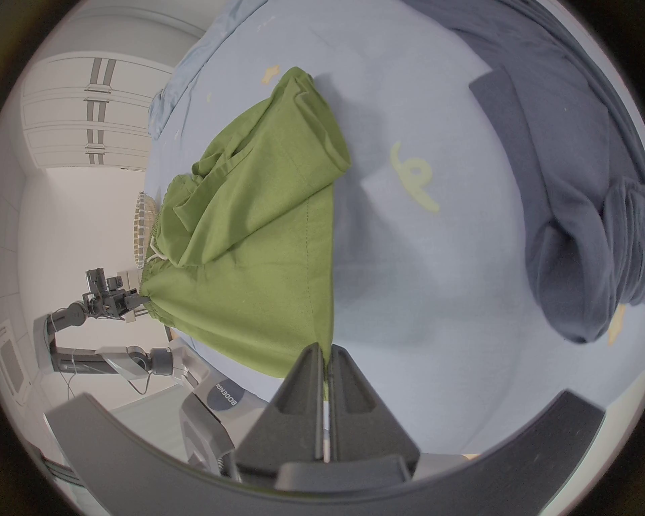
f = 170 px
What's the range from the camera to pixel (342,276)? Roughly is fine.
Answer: around 13cm
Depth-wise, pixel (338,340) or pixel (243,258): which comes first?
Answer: pixel (338,340)
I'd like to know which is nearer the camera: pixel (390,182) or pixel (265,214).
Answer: pixel (390,182)
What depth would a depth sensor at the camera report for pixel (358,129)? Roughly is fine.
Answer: around 11cm
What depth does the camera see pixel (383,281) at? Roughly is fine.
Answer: around 11cm
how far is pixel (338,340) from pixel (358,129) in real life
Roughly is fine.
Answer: around 17cm
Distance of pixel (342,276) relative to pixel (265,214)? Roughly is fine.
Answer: around 8cm
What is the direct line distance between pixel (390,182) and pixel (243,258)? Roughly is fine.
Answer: around 15cm
